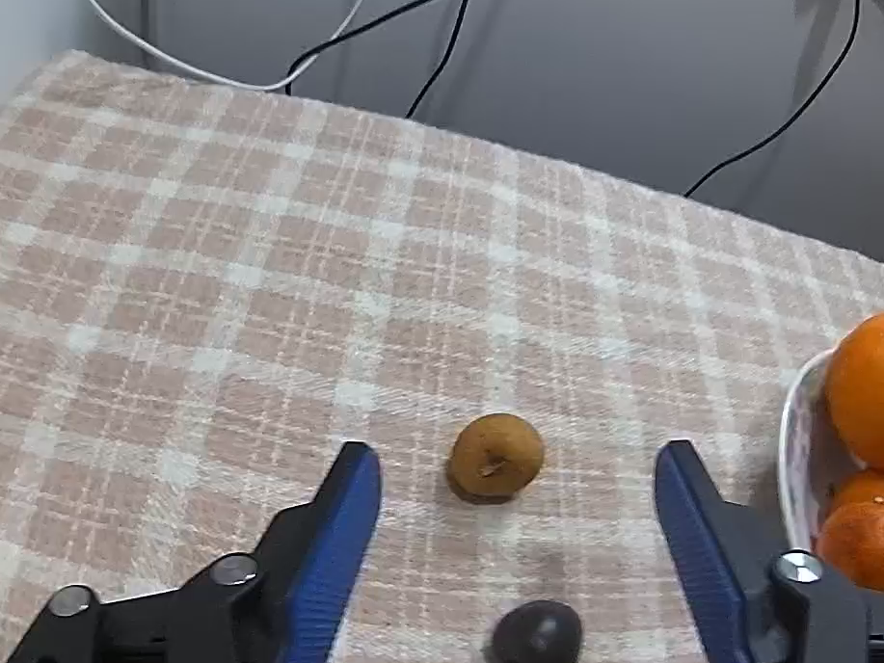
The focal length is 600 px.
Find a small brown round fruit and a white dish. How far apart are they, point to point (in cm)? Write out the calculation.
Small brown round fruit: pixel (496, 453), depth ≈ 16.7 cm
White dish: pixel (813, 458), depth ≈ 21.3 cm
Difference in the image plane ≈ 12.6 cm
Depth difference = 21.3 - 16.7 = 4.6 cm
Total distance = √(difference in the image plane² + depth difference²) = √(12.6² + 4.6²) = 13.4 cm
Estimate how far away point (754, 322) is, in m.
0.285
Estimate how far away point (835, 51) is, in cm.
41.1
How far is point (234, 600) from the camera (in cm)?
6.5
